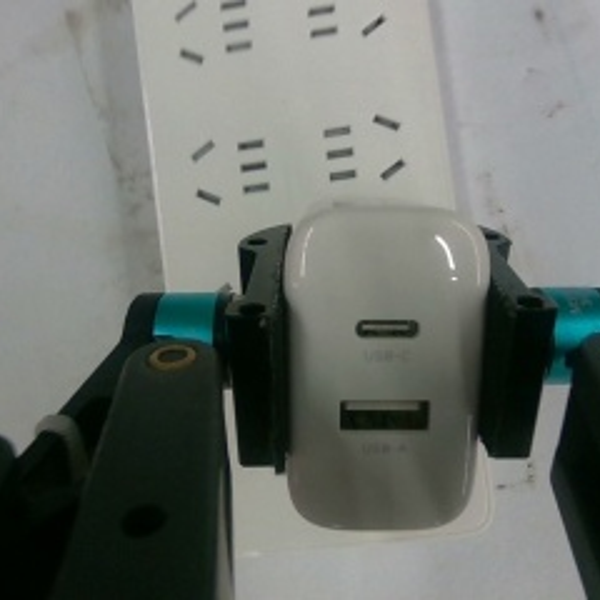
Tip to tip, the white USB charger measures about 58 millimetres.
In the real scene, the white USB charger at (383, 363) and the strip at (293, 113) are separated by 90 millimetres, point to point.
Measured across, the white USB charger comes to 32 millimetres.
